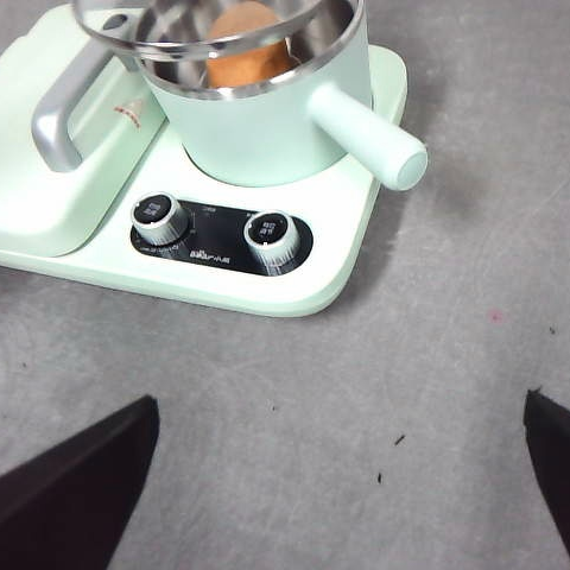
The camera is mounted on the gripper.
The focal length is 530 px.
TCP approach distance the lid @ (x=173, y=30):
305 millimeters
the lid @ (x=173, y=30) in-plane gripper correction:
Left: 115 millimeters, up: 101 millimeters
